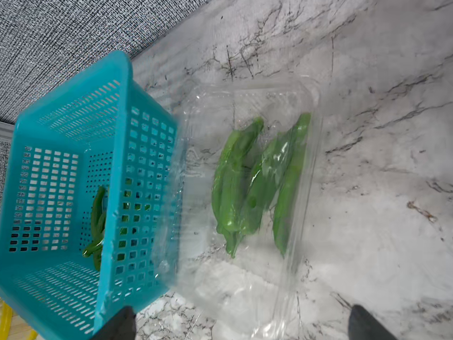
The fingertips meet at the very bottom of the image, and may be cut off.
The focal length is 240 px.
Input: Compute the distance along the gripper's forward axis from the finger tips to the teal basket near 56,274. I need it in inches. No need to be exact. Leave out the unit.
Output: 8
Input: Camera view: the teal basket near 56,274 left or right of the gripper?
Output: left
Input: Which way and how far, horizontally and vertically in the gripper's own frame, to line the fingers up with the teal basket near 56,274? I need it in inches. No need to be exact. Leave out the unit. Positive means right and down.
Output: -11, 7
